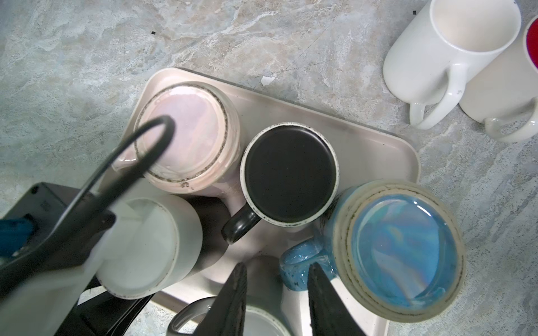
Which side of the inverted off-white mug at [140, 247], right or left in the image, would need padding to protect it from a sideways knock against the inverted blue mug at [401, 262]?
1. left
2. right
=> 2
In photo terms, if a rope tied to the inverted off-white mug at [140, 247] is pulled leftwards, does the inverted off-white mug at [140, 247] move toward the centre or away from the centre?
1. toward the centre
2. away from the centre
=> 2
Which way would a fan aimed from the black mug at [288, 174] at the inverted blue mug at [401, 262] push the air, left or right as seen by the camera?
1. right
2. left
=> 1
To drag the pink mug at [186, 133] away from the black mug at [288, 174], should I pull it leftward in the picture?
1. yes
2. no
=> 1
